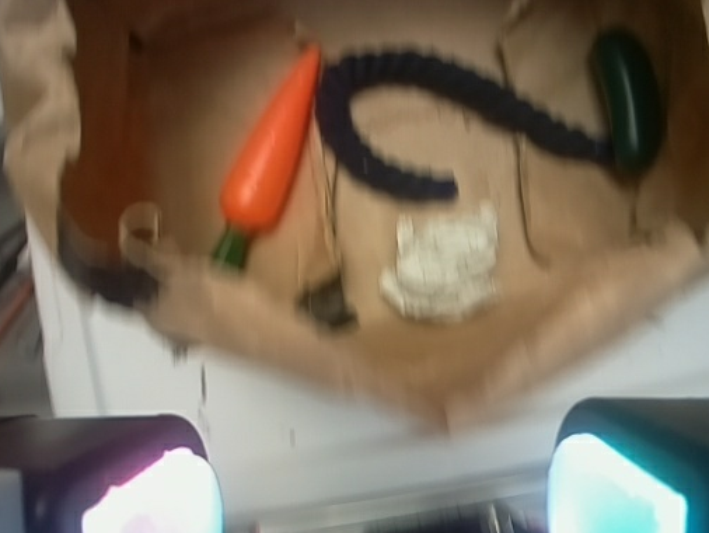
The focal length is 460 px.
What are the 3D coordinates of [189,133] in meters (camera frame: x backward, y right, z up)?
(-0.242, -0.086, 0.069)

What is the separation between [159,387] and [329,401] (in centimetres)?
9.0

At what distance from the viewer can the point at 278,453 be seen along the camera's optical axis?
0.23 metres

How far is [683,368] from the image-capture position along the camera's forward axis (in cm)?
22.8

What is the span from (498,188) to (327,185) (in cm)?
8.8

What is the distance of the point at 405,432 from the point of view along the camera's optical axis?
9.15 inches

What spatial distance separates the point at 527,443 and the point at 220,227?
190 millimetres

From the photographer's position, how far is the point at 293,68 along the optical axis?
0.24 m

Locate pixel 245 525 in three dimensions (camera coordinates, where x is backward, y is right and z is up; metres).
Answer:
(-0.227, -0.055, -0.131)

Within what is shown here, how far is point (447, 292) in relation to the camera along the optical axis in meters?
0.23

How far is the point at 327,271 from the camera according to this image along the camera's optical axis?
236mm

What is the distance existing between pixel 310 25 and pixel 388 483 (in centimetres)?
24.2

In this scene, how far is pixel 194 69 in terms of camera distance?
245 mm

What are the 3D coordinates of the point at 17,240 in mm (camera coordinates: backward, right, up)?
(-257, -193, 15)

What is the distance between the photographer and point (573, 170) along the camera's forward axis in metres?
0.23

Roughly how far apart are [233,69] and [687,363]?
28.5 centimetres

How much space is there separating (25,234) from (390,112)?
216 mm

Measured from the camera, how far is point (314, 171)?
24.3cm
